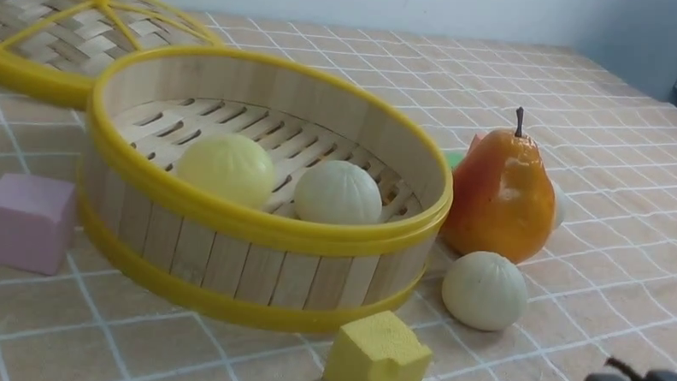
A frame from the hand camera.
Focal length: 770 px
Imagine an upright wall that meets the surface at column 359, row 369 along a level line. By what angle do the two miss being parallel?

2 deg

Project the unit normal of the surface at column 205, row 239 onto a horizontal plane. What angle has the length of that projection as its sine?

86 deg

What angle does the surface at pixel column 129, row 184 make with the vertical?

2 deg

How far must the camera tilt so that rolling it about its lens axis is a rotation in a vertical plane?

27 deg

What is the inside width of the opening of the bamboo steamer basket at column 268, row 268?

21.4 centimeters

